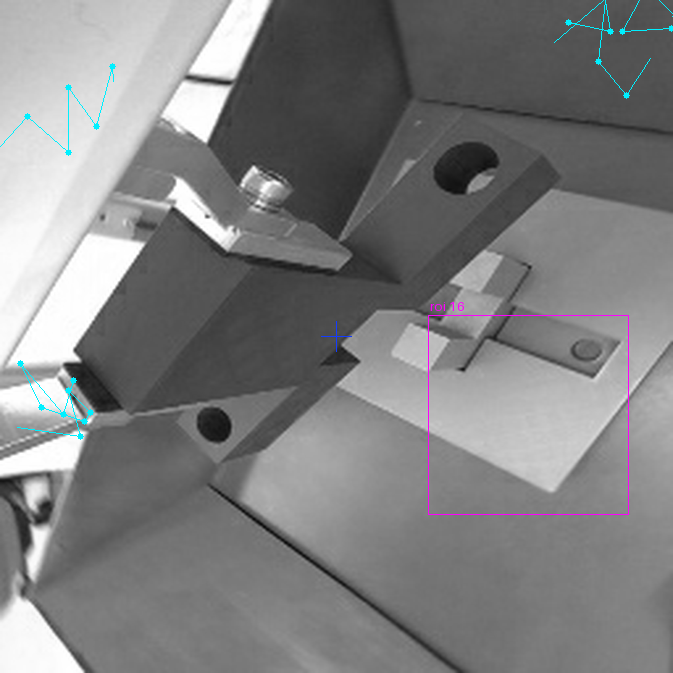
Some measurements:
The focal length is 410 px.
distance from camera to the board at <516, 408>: 36 centimetres
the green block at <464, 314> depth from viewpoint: 37 centimetres
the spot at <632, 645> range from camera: 36 centimetres
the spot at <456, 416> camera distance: 38 centimetres
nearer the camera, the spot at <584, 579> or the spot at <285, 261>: The spot at <285, 261>
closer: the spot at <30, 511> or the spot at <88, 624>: The spot at <88, 624>
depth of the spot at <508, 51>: 36 centimetres
